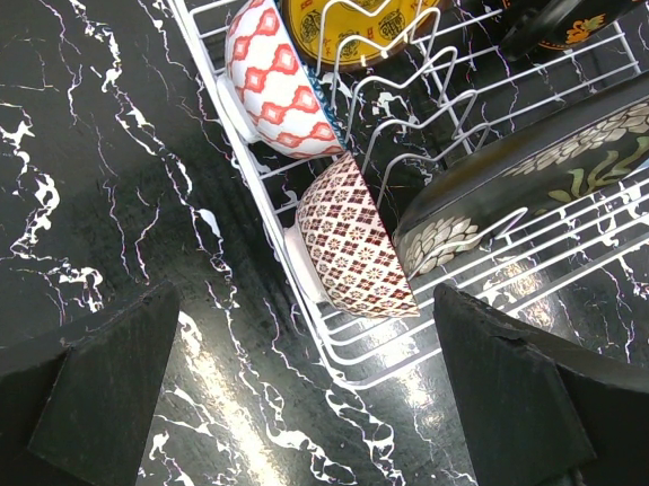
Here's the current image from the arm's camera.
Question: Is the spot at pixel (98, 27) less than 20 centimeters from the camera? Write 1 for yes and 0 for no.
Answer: 0

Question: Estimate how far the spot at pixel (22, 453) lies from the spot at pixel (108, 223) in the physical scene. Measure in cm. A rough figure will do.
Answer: 30 centimeters

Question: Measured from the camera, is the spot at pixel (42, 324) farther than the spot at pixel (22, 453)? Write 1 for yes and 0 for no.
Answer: 1

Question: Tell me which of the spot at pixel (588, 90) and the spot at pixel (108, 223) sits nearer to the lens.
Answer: The spot at pixel (108, 223)

